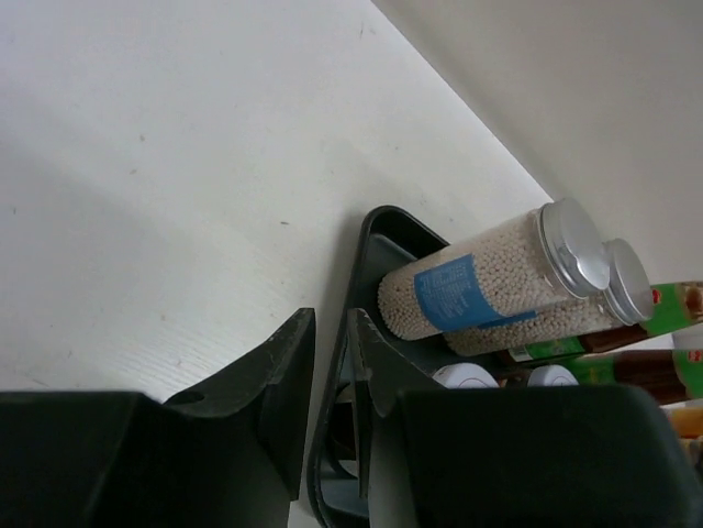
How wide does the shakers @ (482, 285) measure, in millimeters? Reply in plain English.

The shakers @ (482, 285) is roughly 55 millimeters across.

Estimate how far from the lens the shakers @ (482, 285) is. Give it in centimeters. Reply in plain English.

The estimated depth of the shakers @ (482, 285) from the camera is 26.5 centimeters.

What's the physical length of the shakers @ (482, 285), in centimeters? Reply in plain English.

In real life, the shakers @ (482, 285) is about 15.4 centimeters long.

